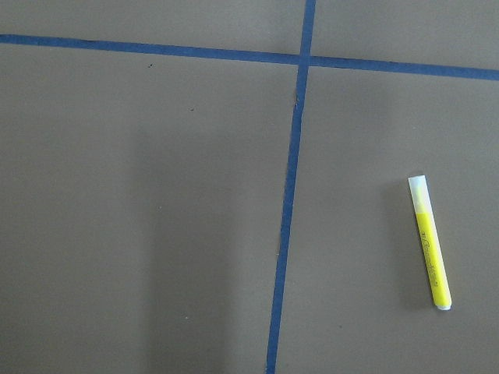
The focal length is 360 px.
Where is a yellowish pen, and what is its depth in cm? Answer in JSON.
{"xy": [423, 210], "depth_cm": 35.4}
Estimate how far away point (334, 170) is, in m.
0.367
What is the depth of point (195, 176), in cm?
37.8
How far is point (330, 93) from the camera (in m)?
0.366
